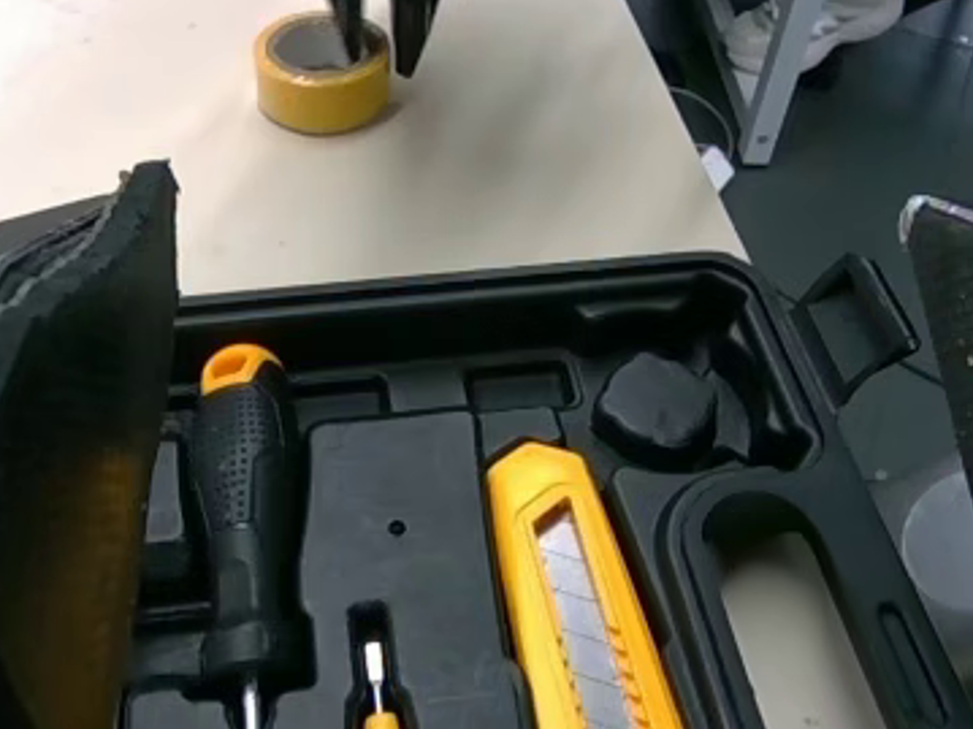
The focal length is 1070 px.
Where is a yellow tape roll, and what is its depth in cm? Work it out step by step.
Pixel: (307, 93)
Edge pixels: (258, 74), (388, 74)
Apparent size = 388 - 258 = 130 px
Real size ≈ 4.6 cm
Distance = focal length * real size / apparent size = 1070 * 4.6 / 130 = 37.9 cm
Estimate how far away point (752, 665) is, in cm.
23.3
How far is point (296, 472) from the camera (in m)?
0.256
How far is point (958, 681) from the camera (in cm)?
21.8
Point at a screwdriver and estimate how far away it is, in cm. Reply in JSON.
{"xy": [247, 467], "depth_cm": 24.8}
